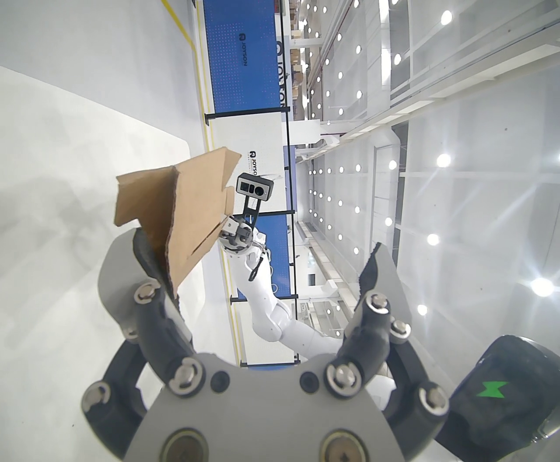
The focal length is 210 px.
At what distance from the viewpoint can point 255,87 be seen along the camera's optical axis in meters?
2.785

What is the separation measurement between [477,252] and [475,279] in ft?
1.374

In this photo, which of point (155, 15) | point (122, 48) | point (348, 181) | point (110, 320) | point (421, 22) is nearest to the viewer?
point (110, 320)

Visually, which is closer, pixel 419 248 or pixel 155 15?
pixel 155 15

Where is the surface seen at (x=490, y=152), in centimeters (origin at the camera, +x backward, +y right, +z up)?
(-268.0, 311.6, 114.8)

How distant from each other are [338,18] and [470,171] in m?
5.130

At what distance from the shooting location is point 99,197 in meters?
0.321

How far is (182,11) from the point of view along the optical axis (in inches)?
85.75

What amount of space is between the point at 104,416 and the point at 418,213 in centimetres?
497.7

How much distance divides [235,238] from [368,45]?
6204 mm

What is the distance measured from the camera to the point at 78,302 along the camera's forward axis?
27.6cm

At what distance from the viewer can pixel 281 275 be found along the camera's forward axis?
3.384 meters

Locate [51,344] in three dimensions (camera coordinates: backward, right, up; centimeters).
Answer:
(-22.9, -25.9, -13.2)

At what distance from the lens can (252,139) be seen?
2.871 meters

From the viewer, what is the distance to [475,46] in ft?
7.948

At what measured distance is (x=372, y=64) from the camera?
14.156ft

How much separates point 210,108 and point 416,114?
3797 mm

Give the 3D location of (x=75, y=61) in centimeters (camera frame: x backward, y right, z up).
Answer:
(-87.8, -90.5, 81.6)

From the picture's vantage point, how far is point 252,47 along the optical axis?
2689 mm

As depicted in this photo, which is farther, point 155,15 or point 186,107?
point 186,107

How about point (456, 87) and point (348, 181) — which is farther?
point (348, 181)

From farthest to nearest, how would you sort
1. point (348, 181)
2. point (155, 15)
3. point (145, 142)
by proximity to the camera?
point (348, 181), point (155, 15), point (145, 142)

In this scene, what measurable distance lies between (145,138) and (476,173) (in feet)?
13.863
